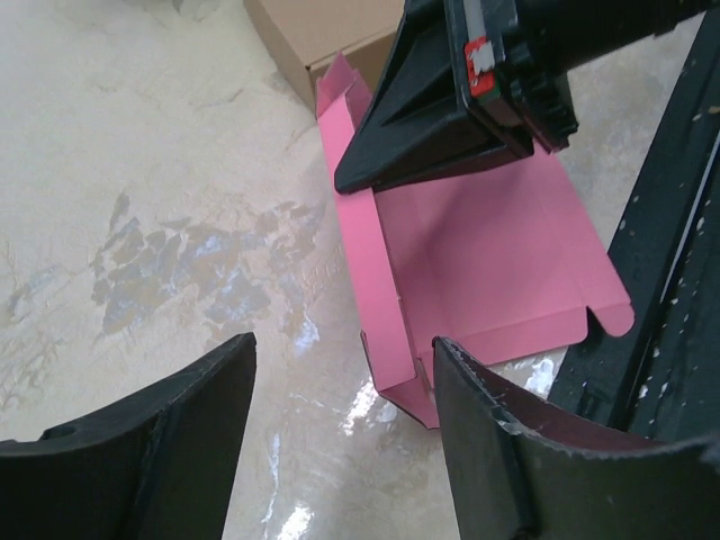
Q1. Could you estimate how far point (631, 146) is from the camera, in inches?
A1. 11.7 inches.

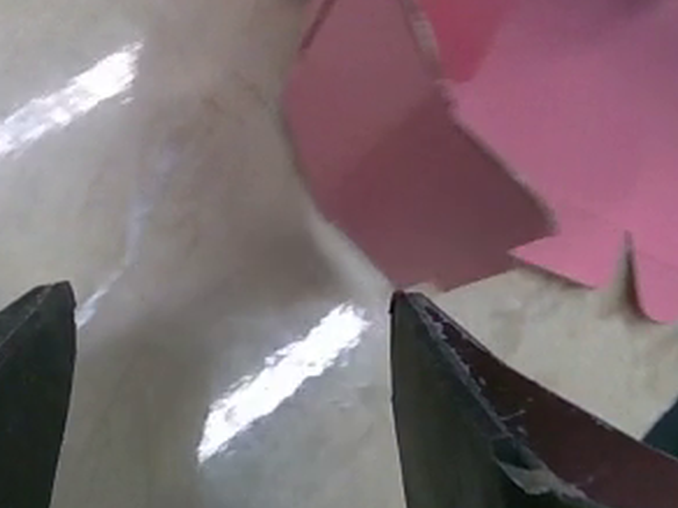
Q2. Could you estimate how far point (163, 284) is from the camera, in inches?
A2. 7.2 inches.

